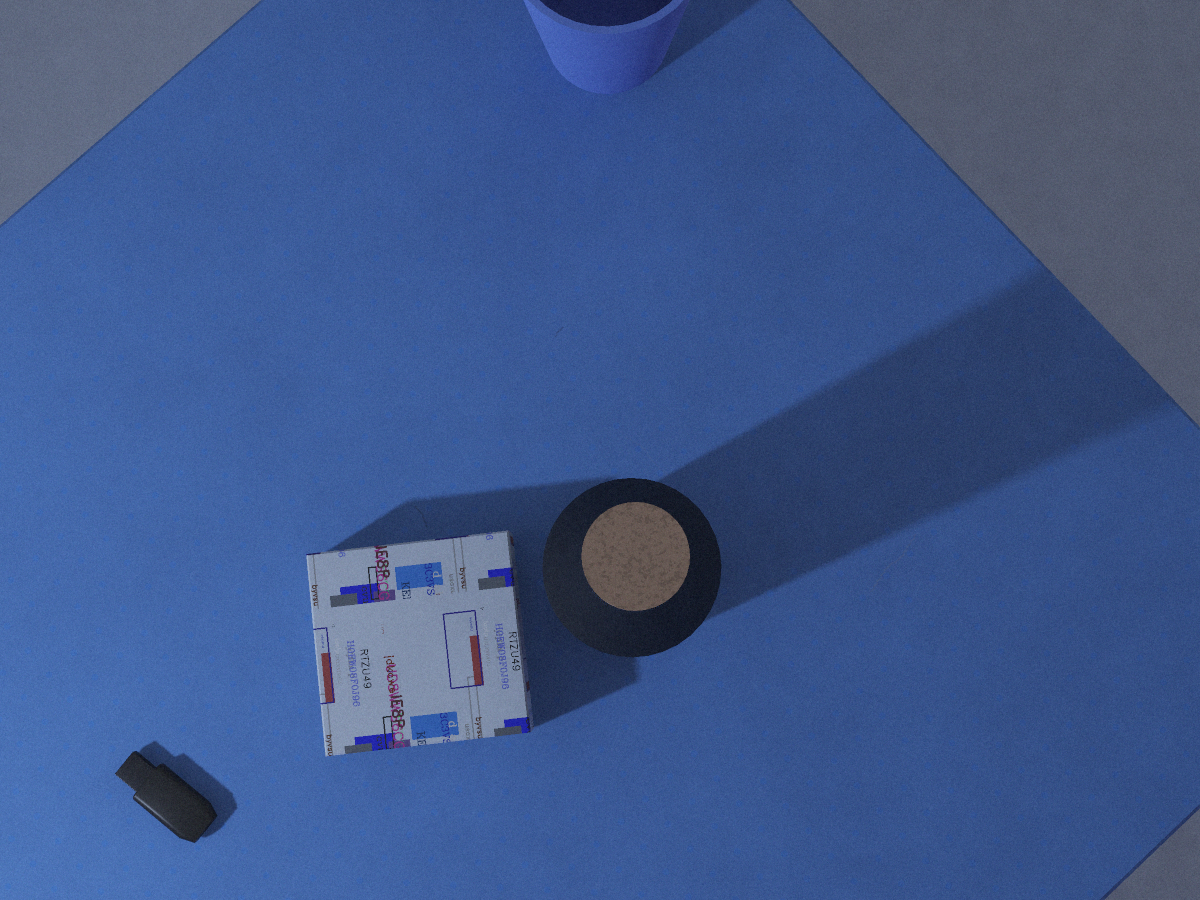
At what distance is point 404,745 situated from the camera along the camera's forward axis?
632mm

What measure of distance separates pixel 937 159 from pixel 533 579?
0.826 ft

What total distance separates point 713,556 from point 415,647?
16.7 centimetres

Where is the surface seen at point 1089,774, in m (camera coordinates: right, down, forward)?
(0.203, 0.135, 0.655)

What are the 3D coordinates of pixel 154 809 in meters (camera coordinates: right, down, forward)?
(-0.183, 0.148, 0.649)

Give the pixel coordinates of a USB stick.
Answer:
[167,797]

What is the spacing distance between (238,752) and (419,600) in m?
0.10

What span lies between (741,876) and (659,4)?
0.37 metres

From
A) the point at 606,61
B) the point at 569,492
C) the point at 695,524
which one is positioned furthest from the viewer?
the point at 569,492

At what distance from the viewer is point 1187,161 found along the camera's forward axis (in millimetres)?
1559

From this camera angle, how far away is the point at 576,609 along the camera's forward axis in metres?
0.51

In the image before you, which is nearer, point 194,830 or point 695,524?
point 695,524

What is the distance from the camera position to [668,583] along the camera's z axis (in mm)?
435

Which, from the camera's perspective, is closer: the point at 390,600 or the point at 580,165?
the point at 390,600

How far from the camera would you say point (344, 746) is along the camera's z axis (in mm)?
632

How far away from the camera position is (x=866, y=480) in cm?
66.9

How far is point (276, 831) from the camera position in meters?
0.66

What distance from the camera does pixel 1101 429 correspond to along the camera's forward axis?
26.40 inches
